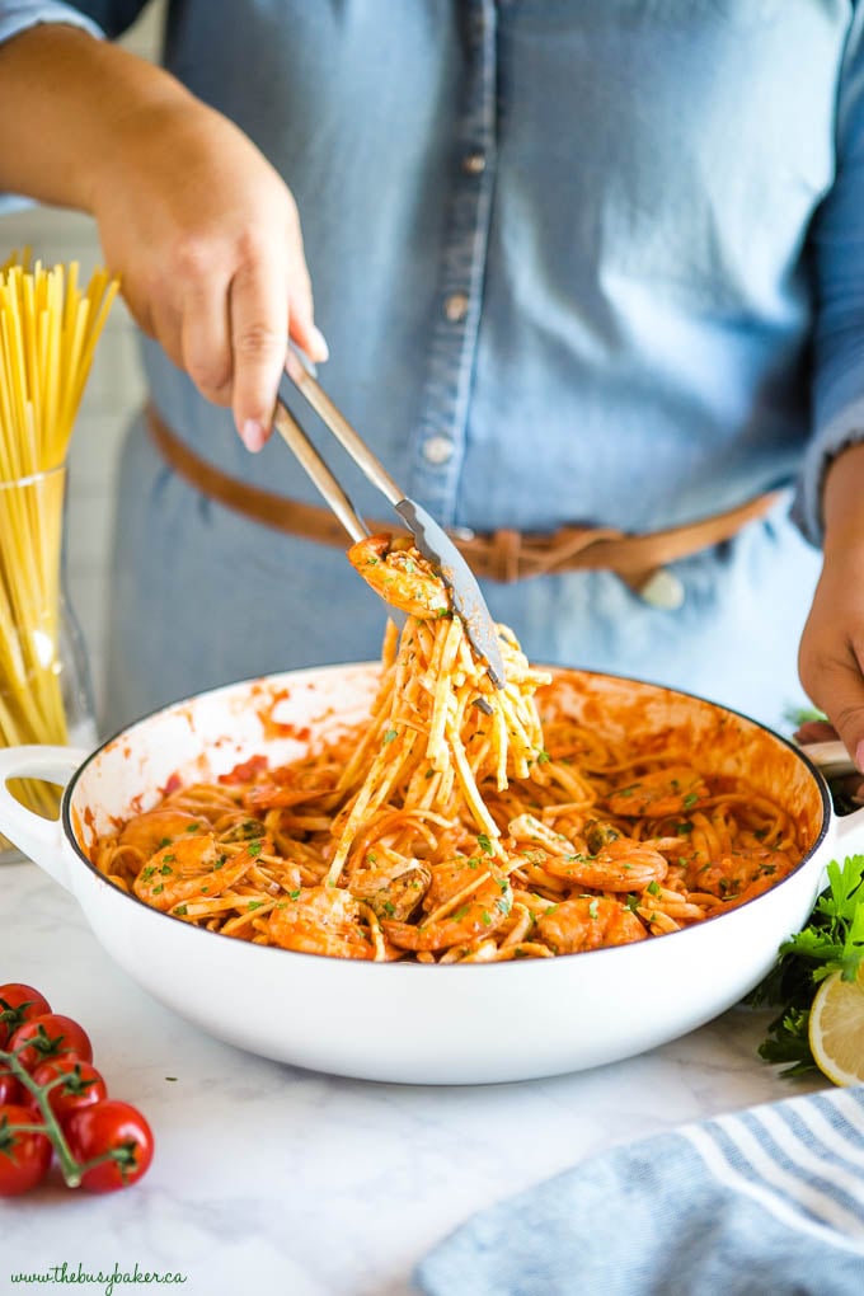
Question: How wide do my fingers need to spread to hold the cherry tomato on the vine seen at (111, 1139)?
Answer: 28 mm

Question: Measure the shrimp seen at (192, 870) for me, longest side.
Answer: 56 mm

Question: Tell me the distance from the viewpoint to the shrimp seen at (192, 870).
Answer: 795 mm

